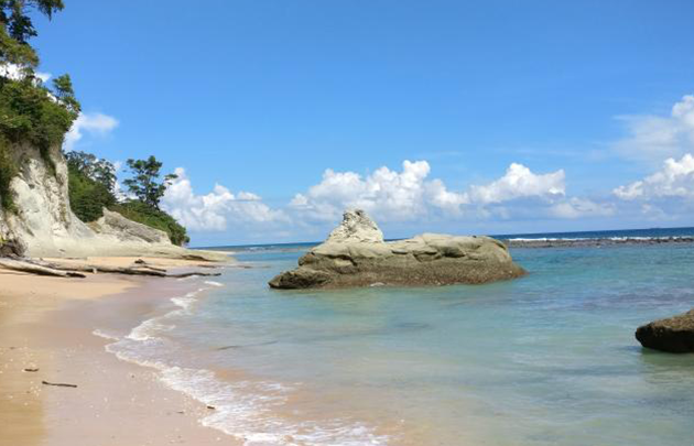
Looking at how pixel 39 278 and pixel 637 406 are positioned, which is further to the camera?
pixel 39 278

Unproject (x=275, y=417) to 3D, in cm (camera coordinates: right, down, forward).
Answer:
(-72, 197, 624)

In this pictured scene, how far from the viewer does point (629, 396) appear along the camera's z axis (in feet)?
22.7

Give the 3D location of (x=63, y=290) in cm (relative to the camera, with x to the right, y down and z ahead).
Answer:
(-893, 212, 1946)

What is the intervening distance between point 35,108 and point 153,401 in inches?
1392

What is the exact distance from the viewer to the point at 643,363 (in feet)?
28.1

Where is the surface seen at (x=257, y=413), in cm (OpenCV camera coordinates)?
(-93, 197, 639)

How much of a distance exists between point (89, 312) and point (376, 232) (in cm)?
1643

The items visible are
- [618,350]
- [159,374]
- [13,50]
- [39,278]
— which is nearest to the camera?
[159,374]

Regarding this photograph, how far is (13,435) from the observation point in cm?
514

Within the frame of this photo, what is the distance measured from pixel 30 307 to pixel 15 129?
954 inches

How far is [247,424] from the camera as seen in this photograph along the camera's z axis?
19.6ft

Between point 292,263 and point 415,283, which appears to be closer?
point 415,283

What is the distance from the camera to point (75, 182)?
212 feet

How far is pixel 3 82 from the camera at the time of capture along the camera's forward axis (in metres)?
37.0

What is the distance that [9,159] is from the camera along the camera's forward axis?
108ft

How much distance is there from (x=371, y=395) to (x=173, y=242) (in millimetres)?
72912

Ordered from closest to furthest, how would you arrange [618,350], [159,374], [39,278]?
[159,374] < [618,350] < [39,278]

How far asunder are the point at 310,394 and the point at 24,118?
3377 cm

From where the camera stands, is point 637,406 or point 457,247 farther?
point 457,247

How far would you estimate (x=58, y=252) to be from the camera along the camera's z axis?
36846 millimetres

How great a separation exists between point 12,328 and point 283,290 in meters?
12.8

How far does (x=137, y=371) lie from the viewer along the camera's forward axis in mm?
8257
